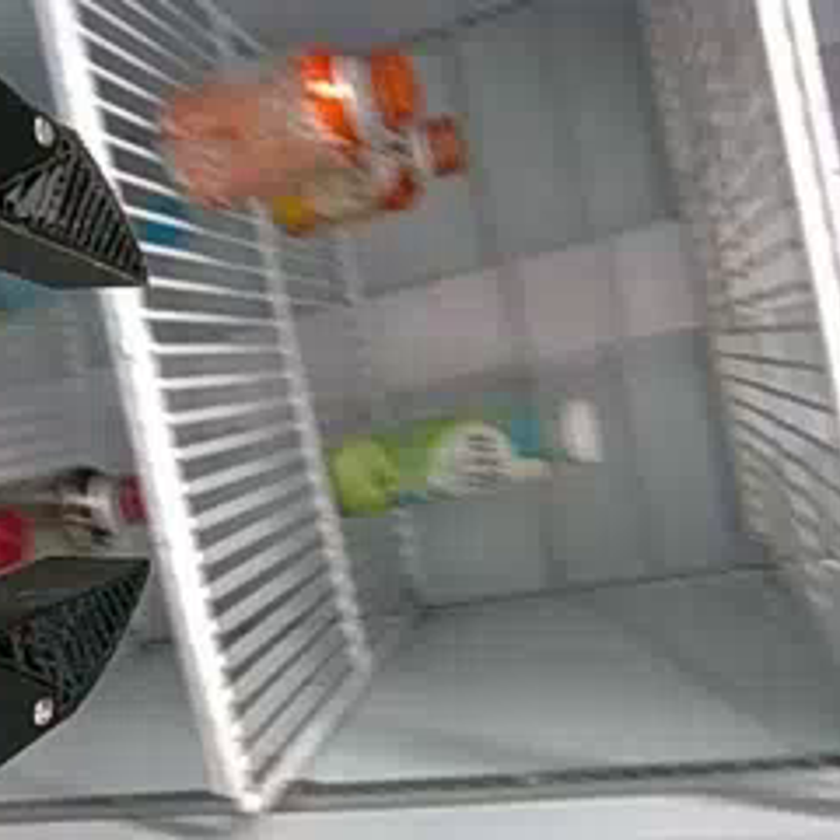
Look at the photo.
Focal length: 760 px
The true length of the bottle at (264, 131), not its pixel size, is 13 cm.
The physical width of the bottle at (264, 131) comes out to 5 cm.
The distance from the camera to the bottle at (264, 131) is 37 cm.
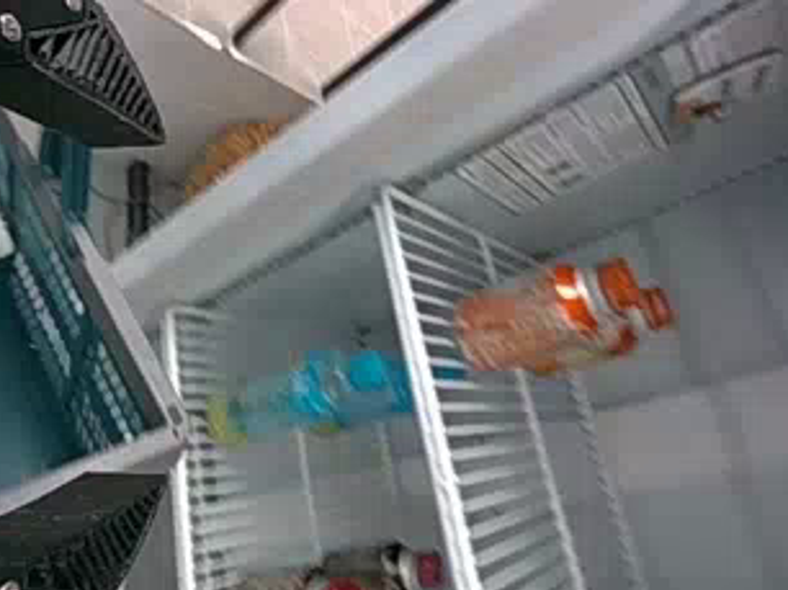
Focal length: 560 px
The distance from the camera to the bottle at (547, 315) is 39 cm.
